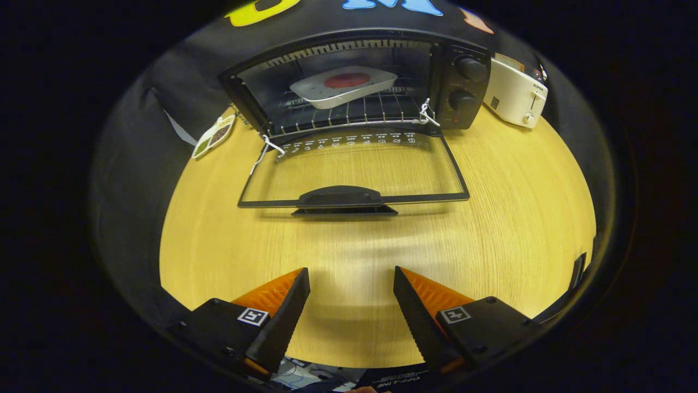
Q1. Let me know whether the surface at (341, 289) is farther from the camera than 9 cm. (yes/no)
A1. yes

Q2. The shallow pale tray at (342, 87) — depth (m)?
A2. ~0.212 m

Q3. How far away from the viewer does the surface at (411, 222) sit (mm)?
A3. ~193 mm

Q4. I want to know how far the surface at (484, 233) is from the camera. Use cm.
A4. ~16.6 cm

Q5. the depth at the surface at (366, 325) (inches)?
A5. ~5.7 in

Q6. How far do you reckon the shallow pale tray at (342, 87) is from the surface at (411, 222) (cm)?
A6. ~23.7 cm

